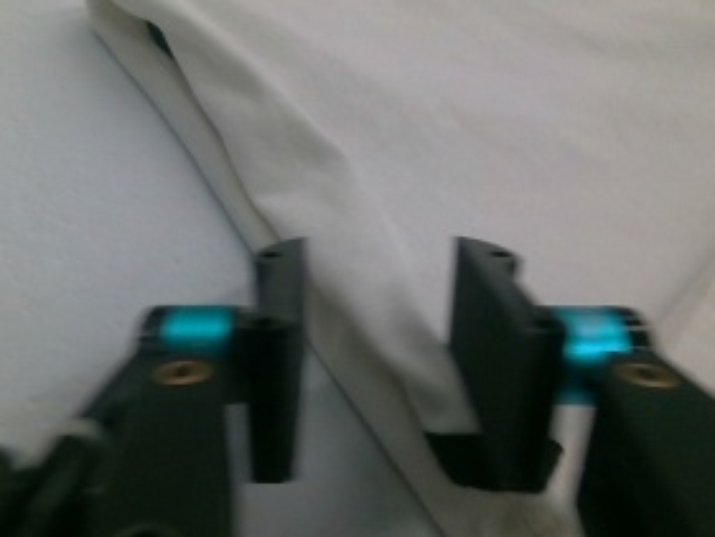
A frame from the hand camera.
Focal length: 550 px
lens-to-point at (446,456) distance (inches) = 3.6
sensor-to-point at (660,92) distance (inches) = 8.7
camera depth of the point at (194,215) (inches) = 5.1
more remote of the point at (1,36) and the point at (530,423) = point at (1,36)
closer one (the point at (548,143), the point at (522,372)) = point at (522,372)
the point at (446,456) distance from the point at (548,143) (inches) = 5.0
range the point at (530,423) to the point at (194,215) (inches) = 3.5
